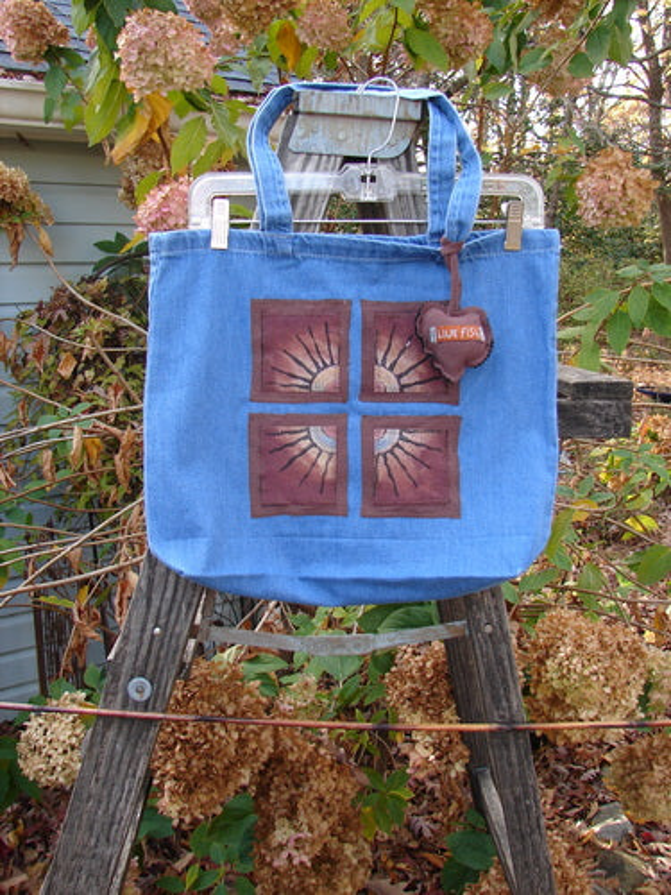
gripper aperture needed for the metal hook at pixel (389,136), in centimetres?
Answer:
The width of the metal hook at pixel (389,136) is 5.9 cm.
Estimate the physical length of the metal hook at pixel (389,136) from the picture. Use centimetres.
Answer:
The estimated length of the metal hook at pixel (389,136) is 12.9 cm.
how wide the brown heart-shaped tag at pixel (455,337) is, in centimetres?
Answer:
The width across the brown heart-shaped tag at pixel (455,337) works out to 7.1 cm.
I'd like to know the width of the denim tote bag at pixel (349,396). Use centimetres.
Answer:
The width across the denim tote bag at pixel (349,396) works out to 43.8 cm.
